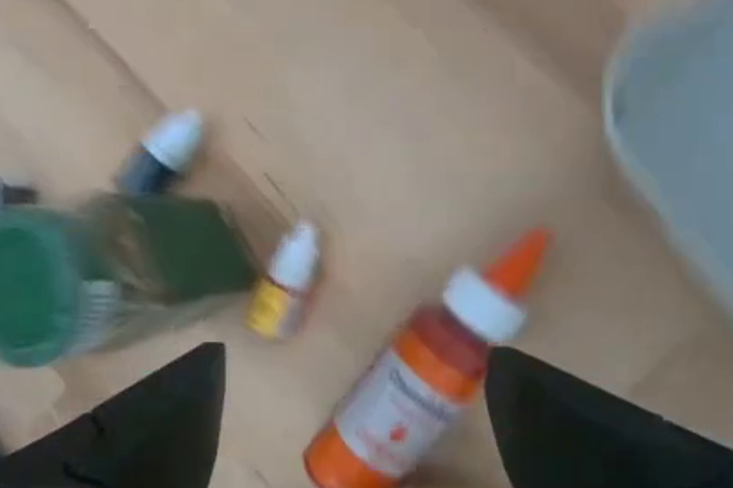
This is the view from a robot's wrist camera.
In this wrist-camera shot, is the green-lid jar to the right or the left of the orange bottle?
left
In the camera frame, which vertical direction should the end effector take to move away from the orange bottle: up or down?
up
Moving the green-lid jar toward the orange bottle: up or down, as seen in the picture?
down
